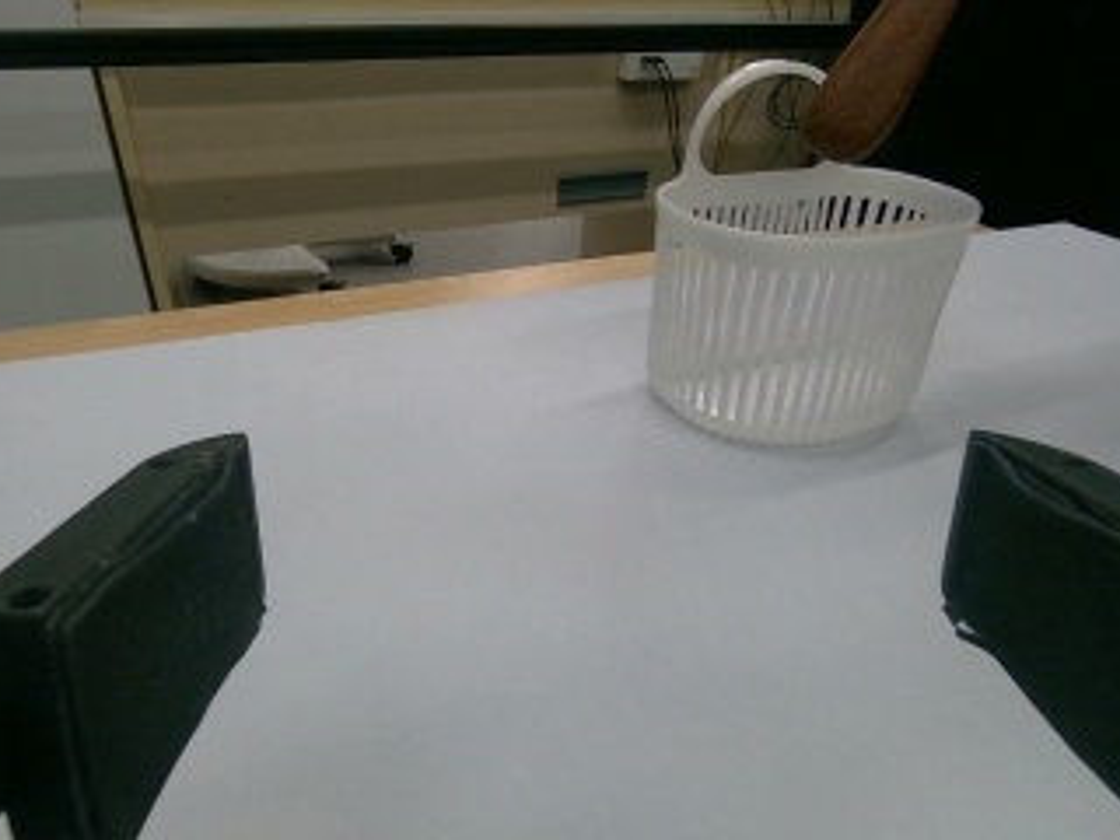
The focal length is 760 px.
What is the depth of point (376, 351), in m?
0.395
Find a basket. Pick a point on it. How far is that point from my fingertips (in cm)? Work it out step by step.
Where the fingertips would meet: at (583, 470), depth ≈ 11.4 cm
Basket: at (803, 299), depth ≈ 28.5 cm
Ahead = object depth − fingertip depth = 28.5 − 11.4 = 17.1 cm
Right of the fingertips ≈ 9.7 cm
Down from the fingertips ≈ -5.3 cm
Distance = √(ahead² + right² + down²) = √(17.1² + 9.7² + (-5.3)²) = 20.4 cm
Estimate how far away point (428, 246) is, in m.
2.204
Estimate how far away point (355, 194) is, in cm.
142.0
